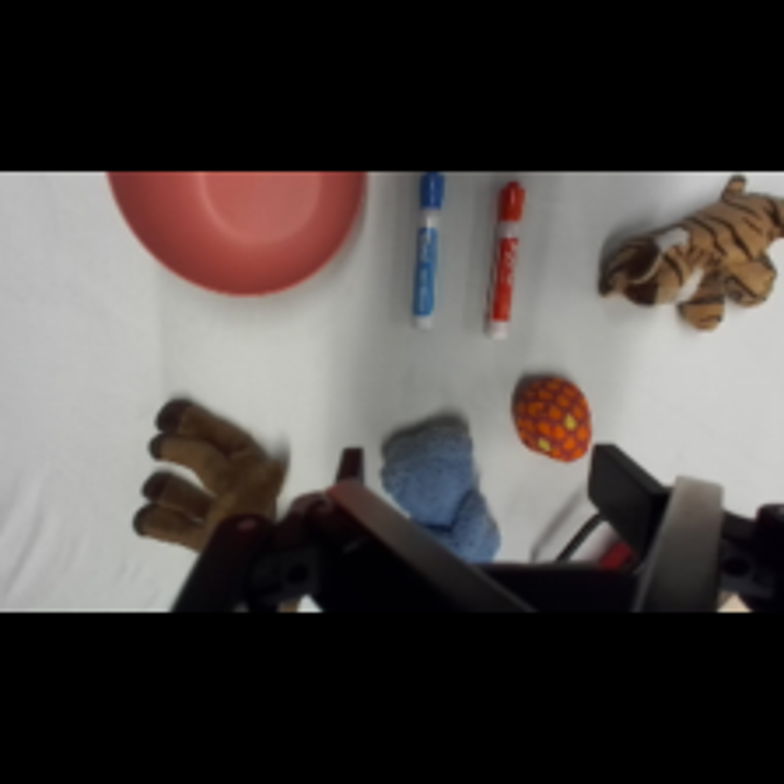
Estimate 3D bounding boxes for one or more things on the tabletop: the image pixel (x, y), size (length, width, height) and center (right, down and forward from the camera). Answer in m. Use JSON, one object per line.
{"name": "red marker", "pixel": [512, 201], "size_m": [0.118, 0.019, 0.016], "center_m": [0.091, -0.104, 0.346]}
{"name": "orange spotted ball", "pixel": [554, 418], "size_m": [0.064, 0.055, 0.053], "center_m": [0.131, 0.019, 0.359]}
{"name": "brown plush toy", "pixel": [239, 477], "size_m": [0.122, 0.116, 0.049], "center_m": [-0.158, 0.082, 0.376]}

